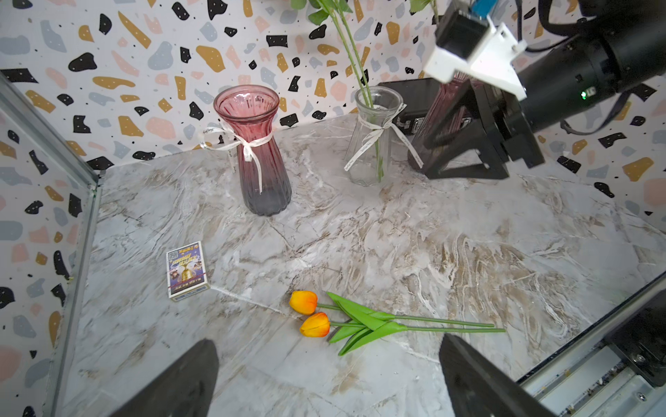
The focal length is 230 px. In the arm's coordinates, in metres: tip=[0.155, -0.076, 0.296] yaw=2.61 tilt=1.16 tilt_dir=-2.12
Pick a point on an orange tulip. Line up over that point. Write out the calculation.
Orange tulip: at (315, 327)
Going straight down, the gripper lands at: (320, 401)
Gap right in the picture ≈ -0.010 m
Gap up in the picture ≈ 0.081 m
Picture right, in the arm's axes = (cos(yaw), sin(yaw)) = (cos(2.61), sin(2.61)) = (-0.862, 0.507)
Picture up, in the arm's axes = (-sin(yaw), cos(yaw)) = (-0.507, -0.862)
Move = gap right × picture right + gap up × picture up = -0.010 × (-0.862, 0.507) + 0.081 × (-0.507, -0.862) = (-0.032, -0.075) m
Target = tip + move = (0.155, -0.076) + (-0.032, -0.075) = (0.123, -0.151) m
Distance to move = √((-0.032)² + (-0.075)²) = 0.082 m
Lined up before moving (within 0.02 m)? 0.082 ≥ 0.02, so no
